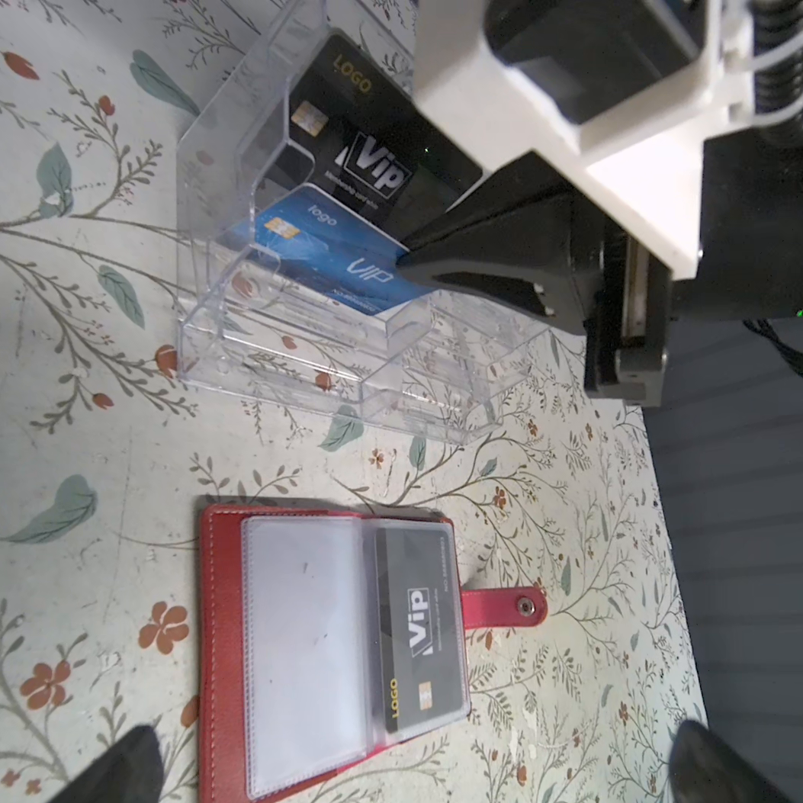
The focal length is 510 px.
nearer jaws the facing sleeve seen at 301,651 vs the blue credit card seen at 329,253:
the facing sleeve
